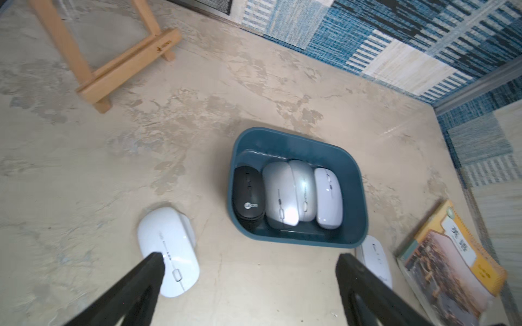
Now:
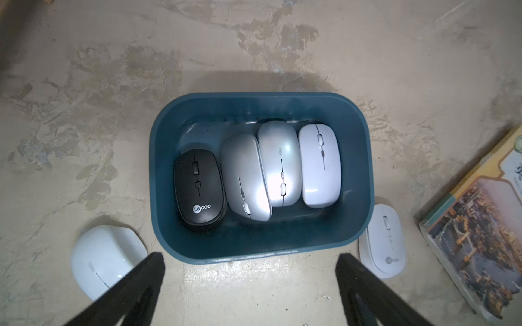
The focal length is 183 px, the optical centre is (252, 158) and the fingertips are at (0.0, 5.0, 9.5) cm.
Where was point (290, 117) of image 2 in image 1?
[307, 161]
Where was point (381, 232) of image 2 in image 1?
[373, 255]
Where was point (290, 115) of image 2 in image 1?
[308, 159]
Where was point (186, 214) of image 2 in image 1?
[238, 208]
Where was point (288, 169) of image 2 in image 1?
[308, 193]
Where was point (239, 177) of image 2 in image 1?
[278, 189]
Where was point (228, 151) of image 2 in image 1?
[269, 171]
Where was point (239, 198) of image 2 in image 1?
[276, 205]
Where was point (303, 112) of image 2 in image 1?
[315, 159]
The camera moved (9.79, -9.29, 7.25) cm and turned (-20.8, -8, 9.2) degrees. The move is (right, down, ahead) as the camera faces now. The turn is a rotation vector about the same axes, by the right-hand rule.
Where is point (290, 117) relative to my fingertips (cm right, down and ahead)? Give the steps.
Match in image 1: (307, 161)
Lens distortion: small
Corrected for the turn = (307, 161) rotated by (20.8, 8, -9.2) degrees = (336, 78)
Parallax in x = 336 - 290 = 46 px
Pixels from centre = 336 - 252 = 84 px
Depth = (focal length × move right - pixels from centre × move ahead) / parallax = (183 × 9.79 - 84 × 7.25) / 46 = (1791.57 - 609) / 46 = 1182.57 / 46 = 25.7 cm
Right of the camera ≈ 5.3 cm
Down from the camera ≈ -5.4 cm
From the fingertips = (right, down, depth) - fingertips = (5.3, -5.4, 25.7) - (0.0, 5.0, 9.5) = (5.3, -10.4, 16.2) cm
Is that point where the fingertips would close? no
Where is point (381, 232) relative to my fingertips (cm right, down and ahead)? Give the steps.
Match in image 1: (373, 255)
Lens distortion: small
Corrected for the turn = (373, 255) rotated by (20.8, 8, -9.2) degrees = (408, 165)
Parallax in y = 165 - 232 = -67 px
Pixels from centre = 165 - 158 = 7 px
Depth = (focal length × move down - pixels from centre × move ahead) / parallax = (183 × (-9.29) - 7 × 7.25) / (-67) = (-1700.07 - 50.75) / (-67) = -1750.82 / (-67) = 26.1 cm
Right of the camera ≈ 18.6 cm
Down from the camera ≈ 9.9 cm
From the fingertips = (right, down, depth) - fingertips = (18.6, 9.9, 26.1) - (0.0, 5.0, 9.5) = (18.6, 4.9, 16.6) cm
Is that point where the fingertips would close? no
